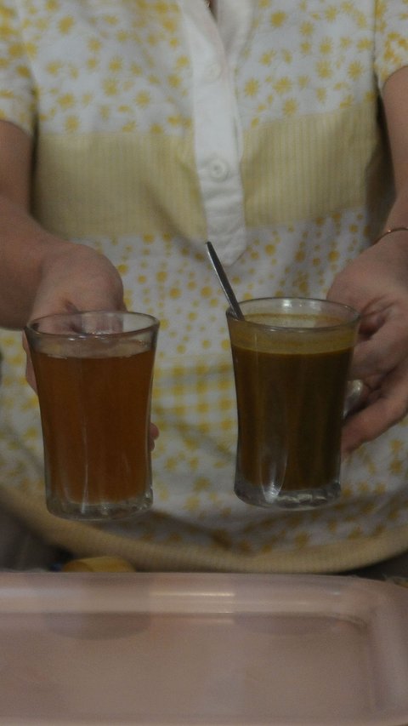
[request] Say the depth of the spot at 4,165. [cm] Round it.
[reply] 100 centimeters
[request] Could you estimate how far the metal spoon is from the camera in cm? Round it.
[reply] 82 centimeters
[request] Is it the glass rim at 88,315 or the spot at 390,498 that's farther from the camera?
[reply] the spot at 390,498
